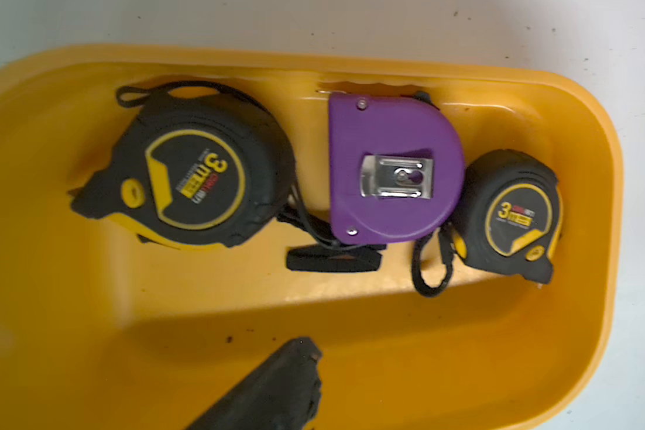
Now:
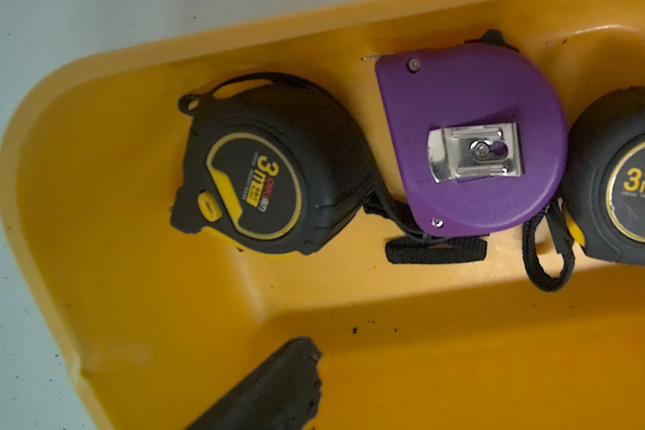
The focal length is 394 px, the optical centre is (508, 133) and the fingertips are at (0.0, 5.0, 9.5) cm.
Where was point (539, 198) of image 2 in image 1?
[439, 217]
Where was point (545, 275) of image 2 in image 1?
[426, 286]
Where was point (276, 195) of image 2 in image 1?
[216, 189]
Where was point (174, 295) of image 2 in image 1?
[46, 284]
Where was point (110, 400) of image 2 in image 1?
out of view
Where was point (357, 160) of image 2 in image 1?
[289, 172]
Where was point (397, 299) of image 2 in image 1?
[283, 307]
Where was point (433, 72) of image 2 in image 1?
[375, 112]
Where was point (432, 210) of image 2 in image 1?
[351, 219]
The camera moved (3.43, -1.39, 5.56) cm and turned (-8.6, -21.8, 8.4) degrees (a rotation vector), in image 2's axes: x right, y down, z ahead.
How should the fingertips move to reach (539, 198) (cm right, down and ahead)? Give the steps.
In image 1: (439, 217)
Lens distortion: small
Without the rotation = (439, 217) rotated by (8.6, 21.8, -8.4) degrees = (599, 155)
Parallax in x = 599 - 539 = 60 px
Pixels from centre = 599 - 508 = 91 px
Depth = (focal length * move right - pixels from centre * move ahead) / parallax = (394 * 3.43 - 91 * 5.56) / 60 = (1351.42 - 505.96) / 60 = 845.46 / 60 = 14.1 cm
Right of the camera = (x - centre x) * depth / focal length = (539 - 508) * 14.1 / 394 = 1.1 cm
Down from the camera = (y - centre y) * depth / focal length = (198 - 133) * 14.1 / 394 = 2.3 cm
Offset = (right, down, depth) - fingertips = (1.1, 2.3, 14.1) - (0.0, 5.0, 9.5) = (1.1, -2.7, 4.6) cm
Between the fingers? no
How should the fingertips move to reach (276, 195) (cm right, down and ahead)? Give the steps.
In image 1: (216, 189)
Lens distortion: small
Without the rotation = (216, 189) rotated by (8.6, 21.8, -8.4) degrees = (411, 149)
Parallax in x = 411 - 276 = 135 px
Pixels from centre = 411 - 508 = -97 px
Depth = (focal length * move right - pixels from centre * move ahead) / parallax = (394 * 3.43 - (-97) * 5.56) / 135 = (1351.42 - (-539.32)) / 135 = 1890.74 / 135 = 14.0 cm
Right of the camera = (x - centre x) * depth / focal length = (276 - 508) * 14.0 / 394 = -8.2 cm
Down from the camera = (y - centre y) * depth / focal length = (195 - 133) * 14.0 / 394 = 2.2 cm
Offset = (right, down, depth) - fingertips = (-8.2, 2.2, 14.0) - (0.0, 5.0, 9.5) = (-8.2, -2.8, 4.5) cm
Between the fingers? no
